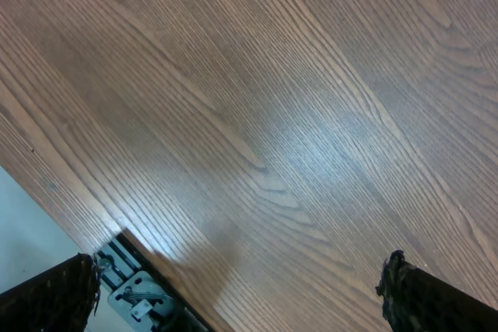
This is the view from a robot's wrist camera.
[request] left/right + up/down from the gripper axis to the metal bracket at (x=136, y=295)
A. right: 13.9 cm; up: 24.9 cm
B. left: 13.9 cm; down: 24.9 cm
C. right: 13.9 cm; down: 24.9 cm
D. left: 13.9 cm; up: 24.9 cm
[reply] B
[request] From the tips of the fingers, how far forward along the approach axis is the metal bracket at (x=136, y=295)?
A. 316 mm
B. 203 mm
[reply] B
